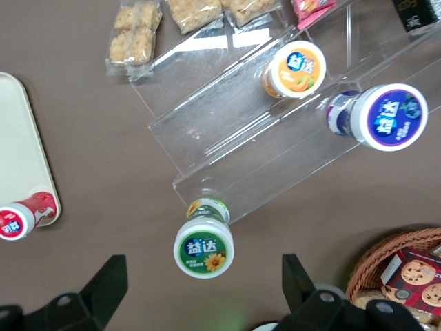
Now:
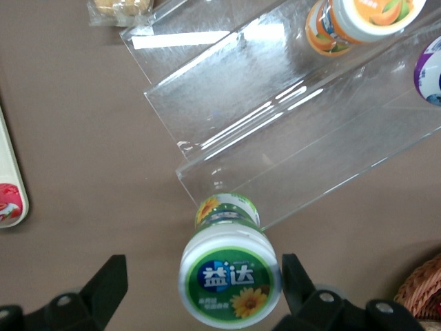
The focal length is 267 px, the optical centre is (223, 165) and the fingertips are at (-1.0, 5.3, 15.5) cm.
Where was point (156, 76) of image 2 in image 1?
[156, 110]
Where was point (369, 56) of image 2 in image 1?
[298, 105]
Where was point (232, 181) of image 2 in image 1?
[214, 187]
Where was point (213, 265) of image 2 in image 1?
[193, 241]
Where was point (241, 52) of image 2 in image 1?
[217, 96]
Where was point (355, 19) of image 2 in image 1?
[281, 88]
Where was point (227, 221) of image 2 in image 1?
[202, 216]
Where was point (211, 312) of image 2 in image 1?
[194, 268]
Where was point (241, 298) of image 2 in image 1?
[210, 260]
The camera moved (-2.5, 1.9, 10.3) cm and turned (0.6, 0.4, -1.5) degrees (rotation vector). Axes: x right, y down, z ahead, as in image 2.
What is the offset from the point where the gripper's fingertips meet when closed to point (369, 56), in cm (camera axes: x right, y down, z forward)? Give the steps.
In image 1: (298, 105)
Lens distortion: small
With the camera's turn undone = (298, 105) rotated by (-0.6, -0.4, 1.5) degrees = (297, 110)
Disparity in x = 297 - 369 = -72 px
Pixels from centre = 297 - 223 = 74 px
Depth = (focal length · move right - pixels from centre · move ahead) / disparity = (267 · (-2.5) - 74 · 10.3) / (-72) = (-667.5 - 762.2) / (-72) = -1429.7 / (-72) = 19.9 cm
Right of the camera ≈ 11.1 cm
Down from the camera ≈ -8.2 cm
From the fingertips = (right, down, depth) - fingertips = (11.1, -8.2, 19.9) - (-1.0, 5.3, 15.5) = (12.1, -13.5, 4.4) cm
Between the fingers? no
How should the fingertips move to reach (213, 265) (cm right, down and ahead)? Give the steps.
In image 1: (193, 241)
Lens distortion: small
With the camera's turn undone = (193, 241) rotated by (-0.6, -0.4, 1.5) degrees = (189, 243)
Disparity in x = 189 - 213 = -24 px
Pixels from centre = 189 - 223 = -34 px
Depth = (focal length · move right - pixels from centre · move ahead) / disparity = (267 · (-2.5) - (-34) · 10.3) / (-24) = (-667.5 - (-350.2)) / (-24) = -317.3 / (-24) = 13.2 cm
Right of the camera = (x - centre x) · depth / focal length = (213 - 223) · 13.2 / 267 = -0.5 cm
Down from the camera = (y - centre y) · depth / focal length = (265 - 165) · 13.2 / 267 = 4.9 cm
From the fingertips = (right, down, depth) - fingertips = (-0.5, 4.9, 13.2) - (-1.0, 5.3, 15.5) = (0.5, -0.4, -2.3) cm
Between the fingers? yes
